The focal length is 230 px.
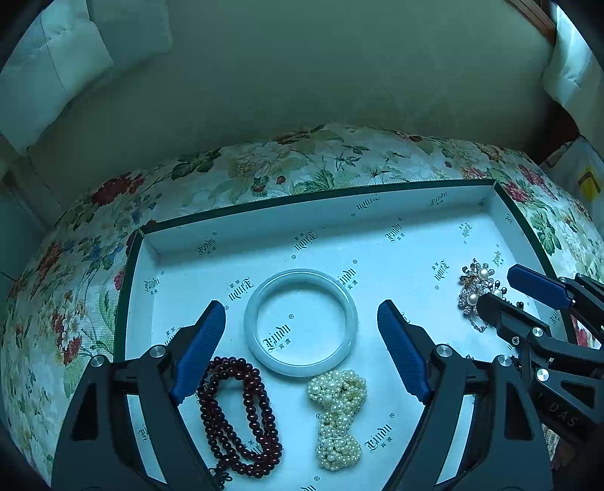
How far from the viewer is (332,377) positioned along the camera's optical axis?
0.365 ft

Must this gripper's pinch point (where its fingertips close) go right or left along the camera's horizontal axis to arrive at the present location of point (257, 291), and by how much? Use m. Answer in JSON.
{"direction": "left", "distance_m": 0.028}

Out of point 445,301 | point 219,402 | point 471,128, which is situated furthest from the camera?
point 471,128

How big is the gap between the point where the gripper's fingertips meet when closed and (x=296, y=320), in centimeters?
1.9

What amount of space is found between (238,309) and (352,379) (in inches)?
3.36

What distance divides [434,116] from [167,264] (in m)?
0.487

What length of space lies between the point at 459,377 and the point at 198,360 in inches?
3.88

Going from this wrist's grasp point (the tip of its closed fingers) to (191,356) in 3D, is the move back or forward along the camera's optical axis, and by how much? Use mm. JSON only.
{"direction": "back", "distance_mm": 56}

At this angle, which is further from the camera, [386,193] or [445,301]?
[386,193]

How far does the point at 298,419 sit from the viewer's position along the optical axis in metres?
0.106

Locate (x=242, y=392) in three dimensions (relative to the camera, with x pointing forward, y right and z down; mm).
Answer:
(115, -35, 89)

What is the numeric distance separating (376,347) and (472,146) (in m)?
0.395

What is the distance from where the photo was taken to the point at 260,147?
28.1cm

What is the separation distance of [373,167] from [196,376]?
238 millimetres

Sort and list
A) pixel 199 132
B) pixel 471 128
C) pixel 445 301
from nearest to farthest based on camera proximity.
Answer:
1. pixel 445 301
2. pixel 199 132
3. pixel 471 128

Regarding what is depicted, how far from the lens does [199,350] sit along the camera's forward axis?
81 millimetres

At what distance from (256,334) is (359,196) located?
0.118m

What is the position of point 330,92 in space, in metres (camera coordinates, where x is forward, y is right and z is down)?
(0.304, 0.044, -0.235)

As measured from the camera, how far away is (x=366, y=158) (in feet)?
0.788

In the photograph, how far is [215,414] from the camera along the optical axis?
100 mm

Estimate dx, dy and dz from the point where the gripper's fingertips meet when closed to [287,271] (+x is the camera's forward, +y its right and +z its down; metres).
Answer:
(0.023, -0.009, -0.017)

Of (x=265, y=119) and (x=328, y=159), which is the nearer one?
(x=328, y=159)

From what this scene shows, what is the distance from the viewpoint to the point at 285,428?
0.337 feet

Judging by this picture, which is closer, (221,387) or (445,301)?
(221,387)

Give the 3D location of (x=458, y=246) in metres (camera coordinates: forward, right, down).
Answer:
(0.168, 0.136, 0.002)

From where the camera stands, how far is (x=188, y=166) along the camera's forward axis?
278mm

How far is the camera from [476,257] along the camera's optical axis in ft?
0.528
